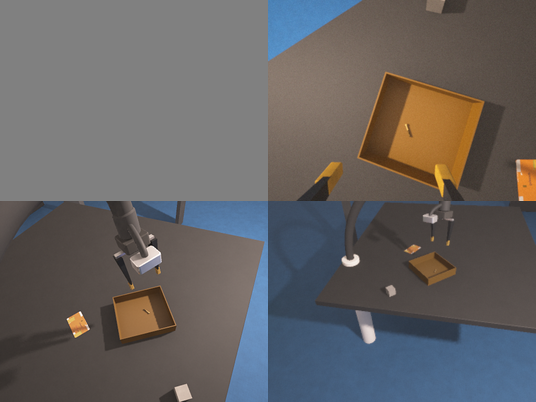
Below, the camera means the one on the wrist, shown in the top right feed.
How far is the bolt at <408, 129> from me, looking through this camera? A rough figure will do.
0.25 m, roughly.

How far away from the viewer does the card at <526, 179> sit? A rough figure will do.
It's 0.23 m away.

How much distance lies between point <279, 170> and the card at <526, 179>, point to point? A rough figure will do.
About 0.48 m, straight-line.

Depth estimate for point <490, 36>, please. A rough figure will do.
It's 0.25 m away.

distance point <533, 167> and the bolt at <408, 129>
A rough figure will do.
0.23 m

How far away from the viewer does point <334, 155> sit? A rough figure will do.
That's 0.27 m.

Let me know the depth of the tray at <428, 126>. A rough figure will do.
0.25 m or so.

